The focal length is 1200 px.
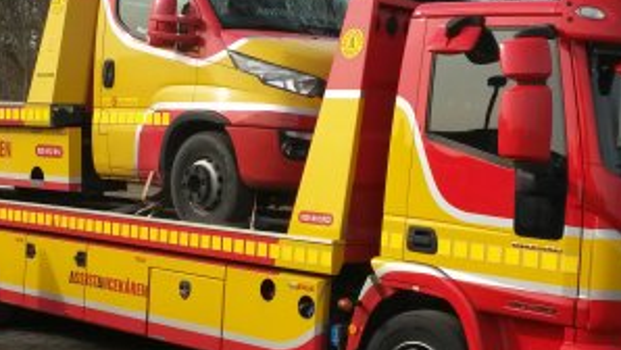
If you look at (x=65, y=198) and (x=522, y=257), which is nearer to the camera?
(x=522, y=257)

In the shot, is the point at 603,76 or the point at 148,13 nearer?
the point at 603,76

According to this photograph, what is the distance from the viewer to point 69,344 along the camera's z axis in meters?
9.88

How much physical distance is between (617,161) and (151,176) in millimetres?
3732

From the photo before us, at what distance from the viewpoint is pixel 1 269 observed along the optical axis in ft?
33.6

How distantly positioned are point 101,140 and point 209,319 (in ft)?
6.39

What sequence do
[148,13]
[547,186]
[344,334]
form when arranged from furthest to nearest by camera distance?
[148,13] > [344,334] > [547,186]

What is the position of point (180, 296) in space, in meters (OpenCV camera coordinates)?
(-0.91, 0.85, 8.36)

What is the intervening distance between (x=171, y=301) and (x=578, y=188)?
3.35 metres

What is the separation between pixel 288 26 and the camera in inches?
337

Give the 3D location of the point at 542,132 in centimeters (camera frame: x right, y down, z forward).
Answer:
(115, -21, 602)

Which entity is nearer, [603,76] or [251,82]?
[603,76]

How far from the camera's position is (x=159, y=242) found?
8.37 metres

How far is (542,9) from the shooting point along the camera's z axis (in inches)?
254

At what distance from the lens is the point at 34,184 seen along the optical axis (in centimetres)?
987

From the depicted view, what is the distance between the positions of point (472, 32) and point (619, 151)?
1028 millimetres

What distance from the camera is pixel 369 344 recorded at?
7.19m

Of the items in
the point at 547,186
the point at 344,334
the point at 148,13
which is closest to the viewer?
the point at 547,186

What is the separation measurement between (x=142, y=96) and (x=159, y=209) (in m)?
0.85

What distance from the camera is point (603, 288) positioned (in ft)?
20.0

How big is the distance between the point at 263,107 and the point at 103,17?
2.17 metres

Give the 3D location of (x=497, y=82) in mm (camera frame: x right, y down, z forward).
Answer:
(1023, -510, 6636)

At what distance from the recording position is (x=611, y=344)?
6.20 meters
